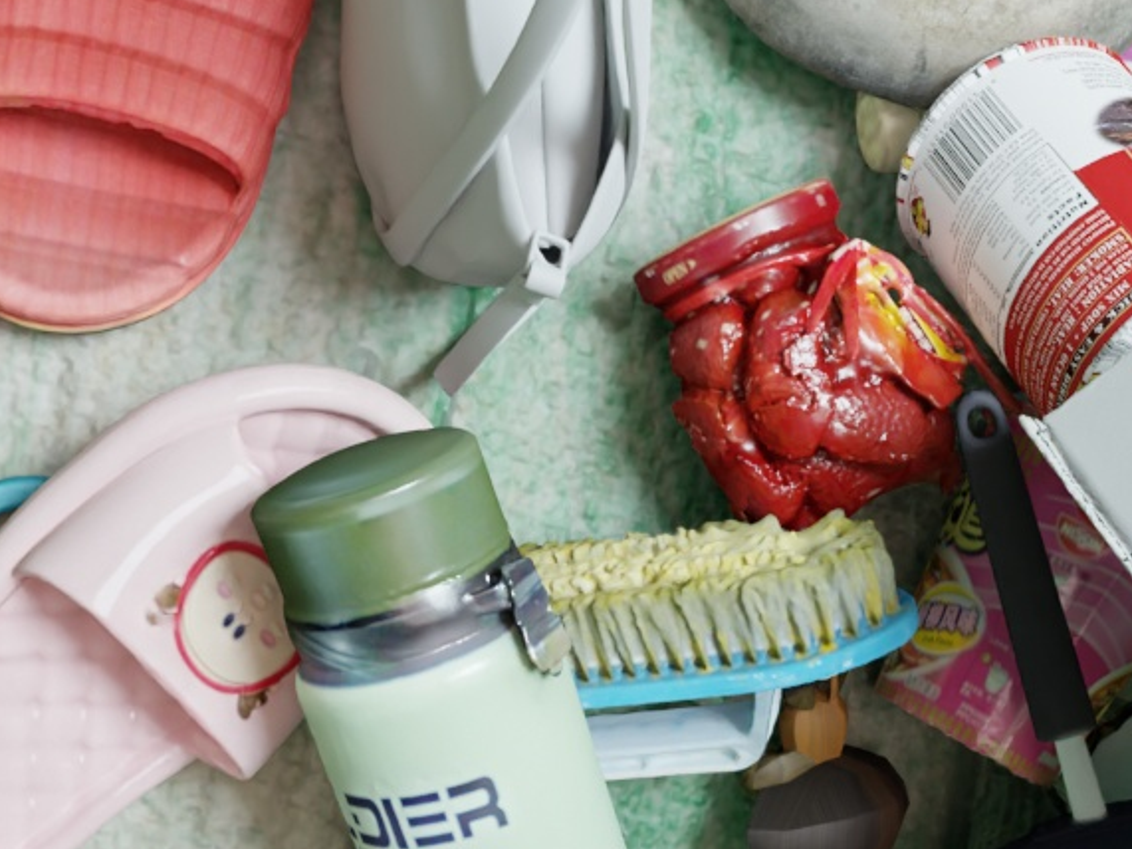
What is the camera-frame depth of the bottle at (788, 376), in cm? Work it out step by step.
Edge pixels: (783, 193), (947, 484)
Real size across the view ~ 10.7 cm
Size in pixels = sqrt((947 - 783)**2 + (484 - 193)**2) = 334 px
Focal length ~ 1820 px
Depth = focal length * real size / size in pixels = 1820 * 10.7 / 334 = 58.3 cm
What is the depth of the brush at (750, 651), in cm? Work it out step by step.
Edge pixels: (559, 661), (917, 616)
Real size across the view ~ 11.3 cm
Size in pixels = sqrt((917 - 559)**2 + (661 - 616)**2) = 361 px
Depth = focal length * real size / size in pixels = 1820 * 11.3 / 361 = 57.0 cm
